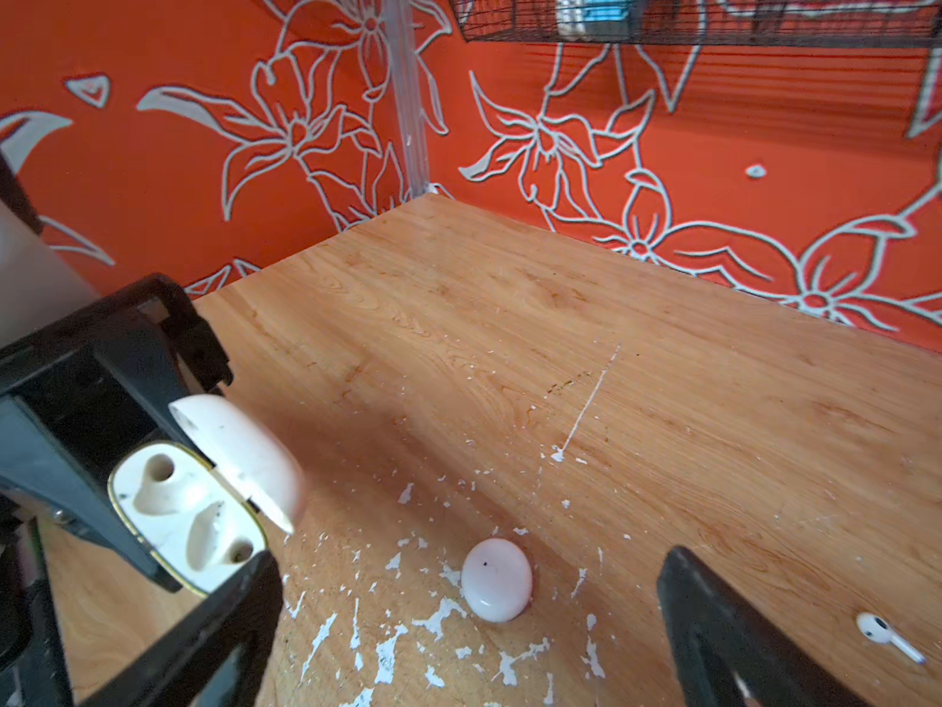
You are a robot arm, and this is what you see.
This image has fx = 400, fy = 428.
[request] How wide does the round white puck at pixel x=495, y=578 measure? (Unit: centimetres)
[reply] 5.1
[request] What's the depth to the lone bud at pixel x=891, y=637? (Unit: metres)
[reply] 0.250
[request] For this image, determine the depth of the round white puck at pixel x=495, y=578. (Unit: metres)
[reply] 0.273
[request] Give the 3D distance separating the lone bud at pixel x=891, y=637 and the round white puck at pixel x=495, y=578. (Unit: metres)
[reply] 0.250
